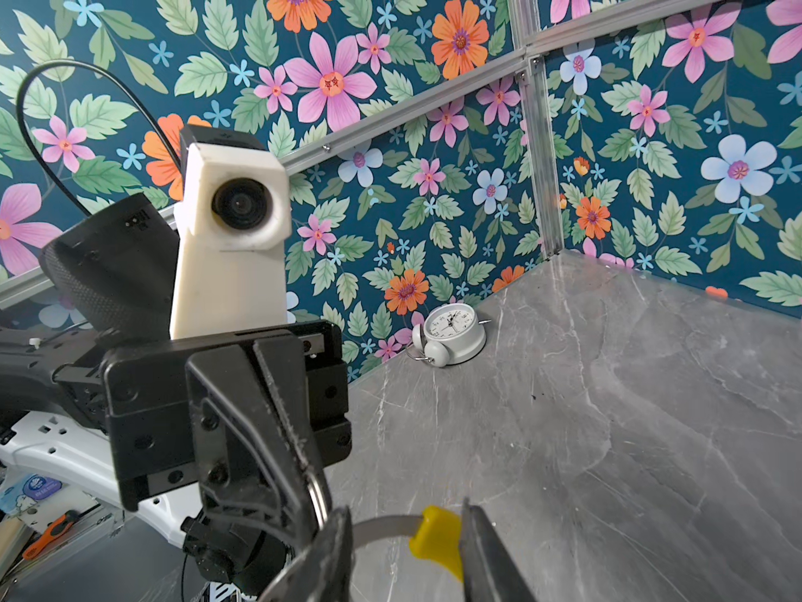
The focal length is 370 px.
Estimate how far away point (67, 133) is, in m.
0.50
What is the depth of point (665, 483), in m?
0.40
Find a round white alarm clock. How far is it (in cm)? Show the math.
Pixel: (449, 338)
Opposite edges: (418, 350), (480, 320)
Apparent size = √((480 − 418)² + (350 − 320)²) = 69 px
Actual size ≈ 12.1 cm
Distance = focal length × actual size / apparent size = 370 × 12.1 / 69 = 64.9 cm
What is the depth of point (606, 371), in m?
0.55
